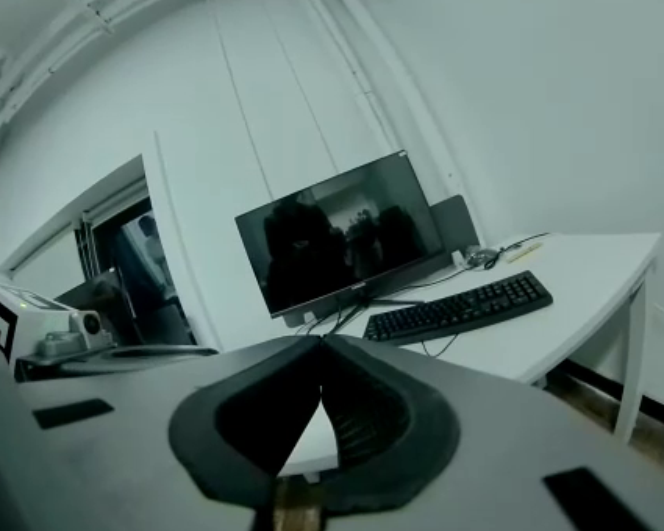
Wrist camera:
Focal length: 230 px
The point at column 352, row 216 is it farther from camera than the point at column 477, row 180?
A: Yes
B: No
B
How far does the point at column 399, row 131 lie from the point of view of this shot?
A: 91.5 cm
B: 45.1 cm
C: 185.3 cm
D: 22.3 cm
A
Depth estimate for the point at column 377, row 36, please.
A: 157.2 cm
B: 80.2 cm
B
What's the depth to the point at column 416, row 83?
A: 163.2 cm
B: 85.3 cm
B
What distance separates the point at column 352, row 216 from the point at column 477, row 180?
A: 42.6 cm
B: 61.9 cm
C: 20.2 cm
D: 29.3 cm
B
